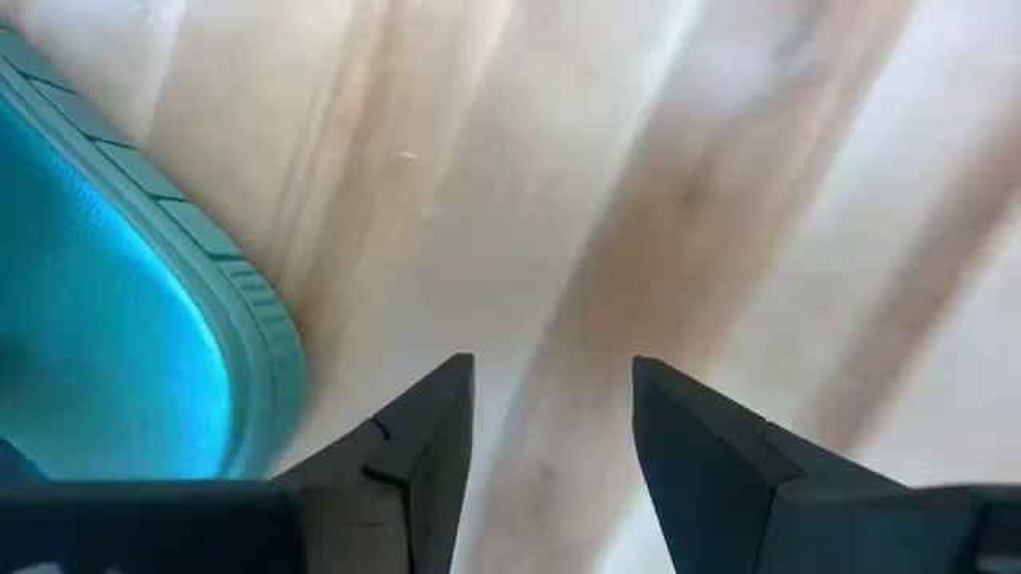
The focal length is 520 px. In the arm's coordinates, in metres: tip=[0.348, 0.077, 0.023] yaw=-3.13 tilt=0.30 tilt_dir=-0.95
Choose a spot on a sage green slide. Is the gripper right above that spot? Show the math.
Sage green slide: at (153, 364)
Going straight down, the gripper lands at: (573, 347)
Gap right in the picture ≈ -0.112 m
Gap up in the picture ≈ -0.003 m
Picture right, in the arm's axes = (cos(yaw), sin(yaw)) = (cos(-3.13), sin(-3.13)) = (-1.000, -0.012)
Picture up, in the arm's axes = (-sin(yaw), cos(yaw)) = (0.012, -1.000)
Move = gap right × picture right + gap up × picture up = -0.112 × (-1.000, -0.012) + (-0.003) × (0.012, -1.000) = (0.112, 0.004) m
Target = tip + move = (0.348, 0.077) + (0.112, 0.004) = (0.460, 0.081) m
Distance to move = √(0.112² + 0.004²) = 0.112 m
Lined up (within 0.02 m)? 0.112 ≥ 0.02, so no
